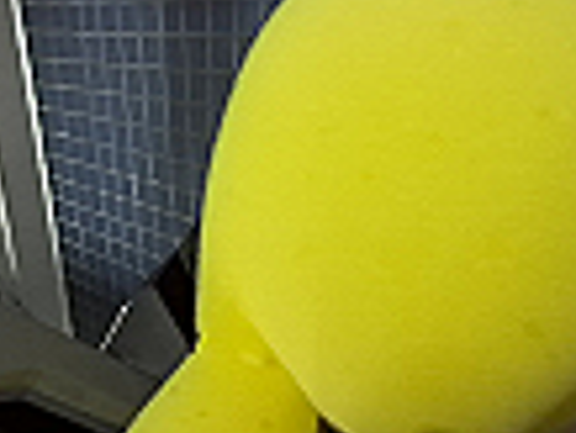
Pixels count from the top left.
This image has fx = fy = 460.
Input: Checking: how far is the point at column 171, row 314 from the point at column 134, row 340? [inches]
Output: approximately 3.6 inches
Input: Is the point at column 23, row 102 at less than 80 inches from the camera? Answer yes or no.
Output: yes
Input: How do the point at column 134, row 340 and the point at column 92, row 282 compare, which is closer to the camera?
Output: the point at column 134, row 340
Input: Which has the larger depth value, the point at column 171, row 314 or the point at column 134, row 7?
Output: the point at column 134, row 7
